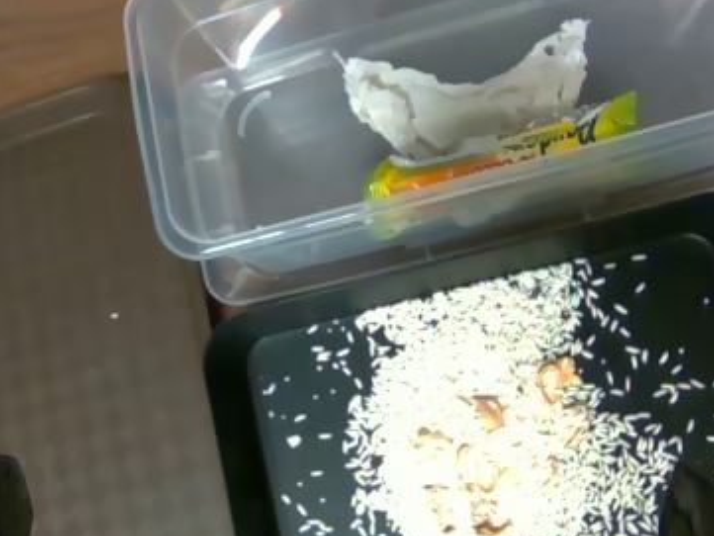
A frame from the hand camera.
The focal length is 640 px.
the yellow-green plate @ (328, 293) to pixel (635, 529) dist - Yellow-green plate not found.
